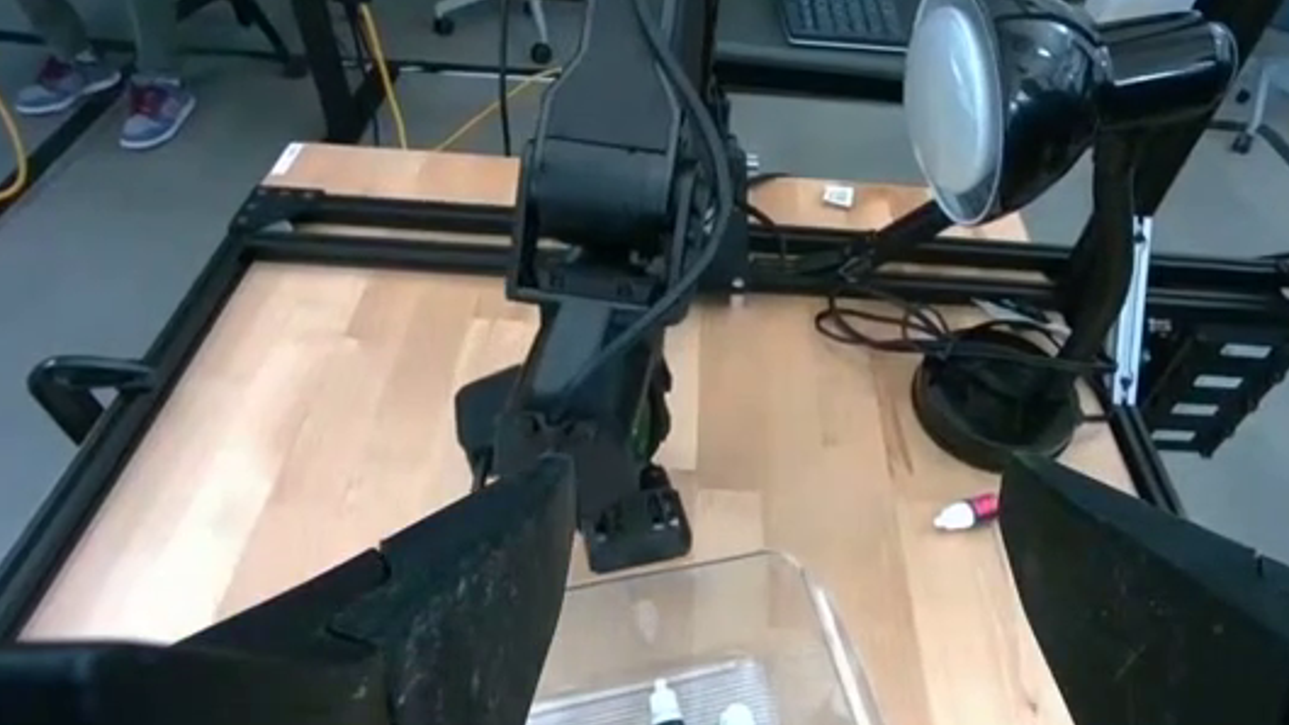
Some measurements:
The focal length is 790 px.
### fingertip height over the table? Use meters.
The tool tip's height over the table is 0.387 m.

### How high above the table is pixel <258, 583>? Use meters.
Relative to the table, the height of pixel <258, 583> is 0.000 m.

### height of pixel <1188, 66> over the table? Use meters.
Relative to the table, the height of pixel <1188, 66> is 0.299 m.

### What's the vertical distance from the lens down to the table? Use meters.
The lens's height over the table is 0.479 m.

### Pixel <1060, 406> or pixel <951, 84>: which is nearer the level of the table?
Of pixel <1060, 406> and pixel <951, 84>, pixel <1060, 406> is lower.

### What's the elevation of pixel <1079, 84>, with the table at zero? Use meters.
Measured up from the table, pixel <1079, 84> is at 0.297 m.

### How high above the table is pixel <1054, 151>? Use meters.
Measured up from the table, pixel <1054, 151> is at 0.268 m.

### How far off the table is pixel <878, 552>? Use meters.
Measured up from the table, pixel <878, 552> is at 0.000 m.

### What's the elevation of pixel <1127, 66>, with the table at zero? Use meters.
Relative to the table, the height of pixel <1127, 66> is 0.300 m.

